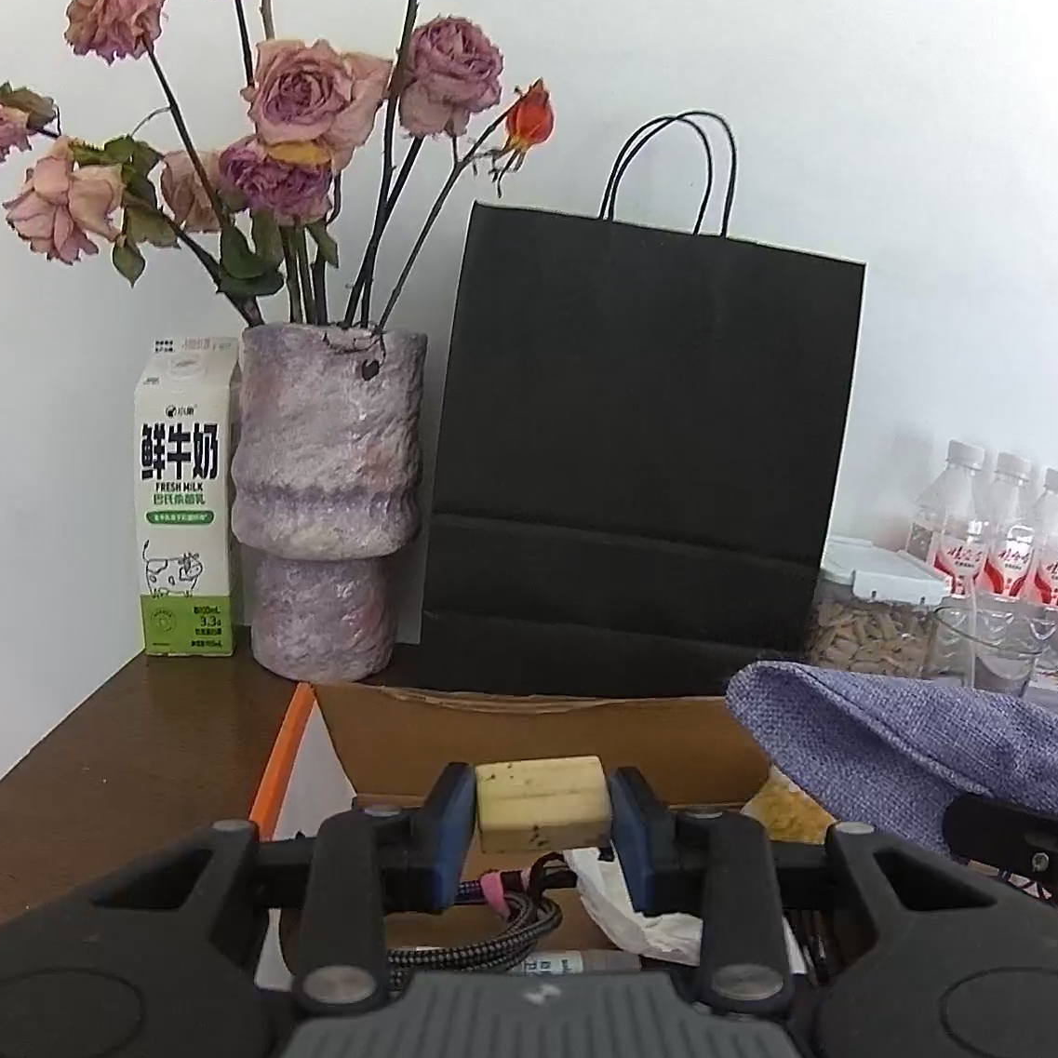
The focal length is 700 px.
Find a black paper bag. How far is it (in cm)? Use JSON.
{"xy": [646, 396], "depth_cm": 40.9}
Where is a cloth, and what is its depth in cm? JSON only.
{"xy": [878, 749], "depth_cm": 18.1}
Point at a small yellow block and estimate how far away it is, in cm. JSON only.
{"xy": [532, 803], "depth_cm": 13.6}
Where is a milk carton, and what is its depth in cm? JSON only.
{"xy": [180, 438], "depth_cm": 42.3}
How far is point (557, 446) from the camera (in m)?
0.419
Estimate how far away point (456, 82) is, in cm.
27.9
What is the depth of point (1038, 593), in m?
0.507
